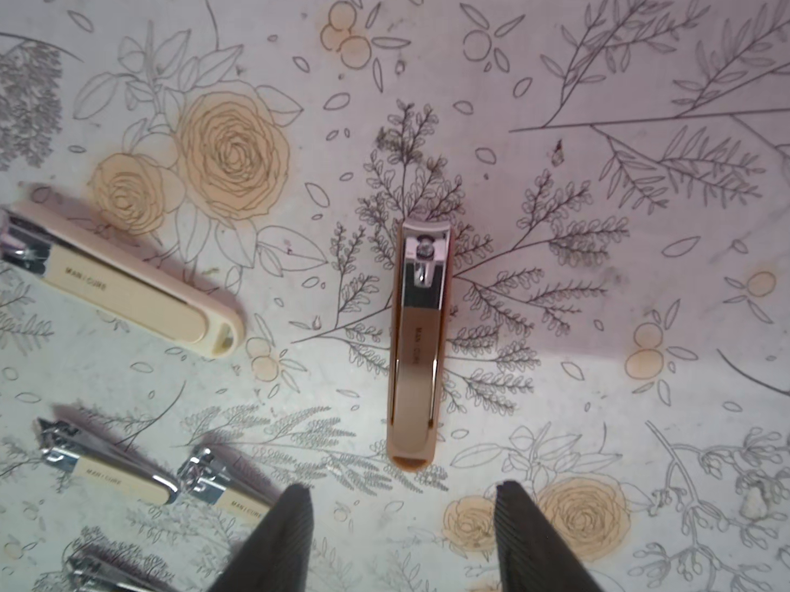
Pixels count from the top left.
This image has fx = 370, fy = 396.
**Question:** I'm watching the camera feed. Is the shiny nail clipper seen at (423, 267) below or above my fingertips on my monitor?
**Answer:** above

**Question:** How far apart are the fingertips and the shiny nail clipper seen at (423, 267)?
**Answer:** 6.4 centimeters

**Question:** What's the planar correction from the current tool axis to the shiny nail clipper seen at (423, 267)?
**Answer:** right 0.6 centimeters, up 4.6 centimeters

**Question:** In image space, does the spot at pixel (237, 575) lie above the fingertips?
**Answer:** no

